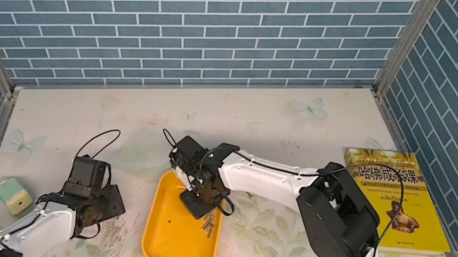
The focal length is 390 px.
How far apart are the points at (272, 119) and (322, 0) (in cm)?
35.3
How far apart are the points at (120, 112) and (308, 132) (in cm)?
55.4
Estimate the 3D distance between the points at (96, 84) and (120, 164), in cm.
34.1
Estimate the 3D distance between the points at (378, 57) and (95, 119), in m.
0.869
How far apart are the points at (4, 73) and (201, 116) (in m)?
0.621
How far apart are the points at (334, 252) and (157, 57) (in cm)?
79.5
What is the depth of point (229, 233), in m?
0.929
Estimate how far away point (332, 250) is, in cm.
54.8
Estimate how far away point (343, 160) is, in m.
1.069
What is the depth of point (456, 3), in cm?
95.1
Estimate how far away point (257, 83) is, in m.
1.265
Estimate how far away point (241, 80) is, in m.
1.263
